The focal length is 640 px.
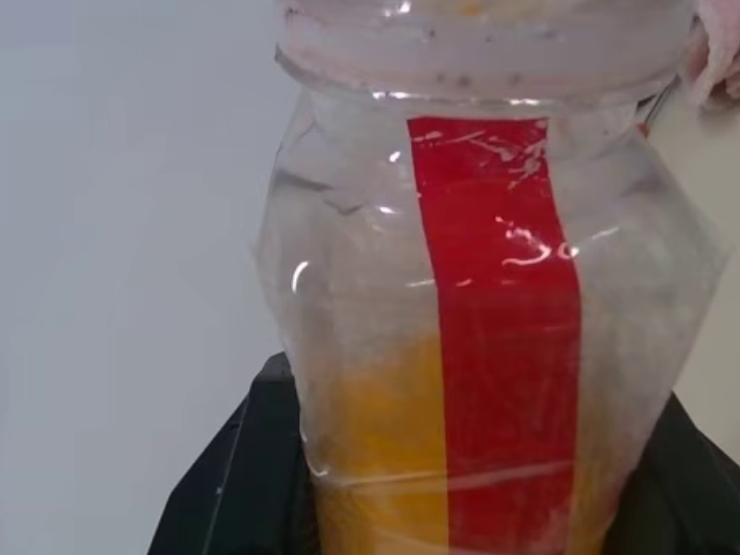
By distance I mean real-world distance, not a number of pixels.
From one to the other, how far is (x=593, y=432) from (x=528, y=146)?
28 millimetres

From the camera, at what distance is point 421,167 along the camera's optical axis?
0.208 ft

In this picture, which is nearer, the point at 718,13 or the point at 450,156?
the point at 450,156

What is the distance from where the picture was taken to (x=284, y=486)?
0.197ft

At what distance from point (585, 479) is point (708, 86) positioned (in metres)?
0.51

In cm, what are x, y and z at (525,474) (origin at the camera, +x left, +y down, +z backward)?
(-1.5, 1.9, -5.9)

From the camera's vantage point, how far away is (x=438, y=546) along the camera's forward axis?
6.3 centimetres

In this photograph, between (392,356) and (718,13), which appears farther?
(718,13)

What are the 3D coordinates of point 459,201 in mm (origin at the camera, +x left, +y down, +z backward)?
(-8, -7, -61)

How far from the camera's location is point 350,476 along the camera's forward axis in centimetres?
6.3

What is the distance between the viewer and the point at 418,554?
2.54 inches

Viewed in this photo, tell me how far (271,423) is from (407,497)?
1.6 centimetres

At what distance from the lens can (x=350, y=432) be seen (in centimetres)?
6.1

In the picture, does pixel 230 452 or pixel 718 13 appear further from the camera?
pixel 718 13

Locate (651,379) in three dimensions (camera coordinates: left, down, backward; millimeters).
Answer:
(-27, 10, -61)

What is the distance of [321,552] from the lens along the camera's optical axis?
0.07 metres

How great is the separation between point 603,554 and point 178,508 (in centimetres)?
4.6

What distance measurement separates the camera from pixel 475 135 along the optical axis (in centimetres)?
6.4

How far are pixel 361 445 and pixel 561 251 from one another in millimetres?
26

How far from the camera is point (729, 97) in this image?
0.50 meters
